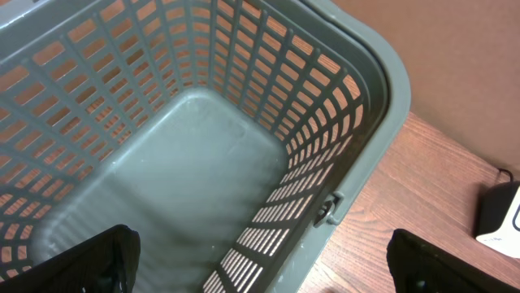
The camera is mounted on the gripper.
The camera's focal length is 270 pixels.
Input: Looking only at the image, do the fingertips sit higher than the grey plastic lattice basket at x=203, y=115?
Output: No.
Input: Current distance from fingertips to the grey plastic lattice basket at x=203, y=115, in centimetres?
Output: About 39.3 cm from the grey plastic lattice basket.
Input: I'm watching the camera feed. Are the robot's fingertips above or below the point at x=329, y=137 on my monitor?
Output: In the picture, the robot's fingertips are below the point at x=329, y=137.
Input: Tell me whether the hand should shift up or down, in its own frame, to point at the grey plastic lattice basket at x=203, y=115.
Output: Move down.
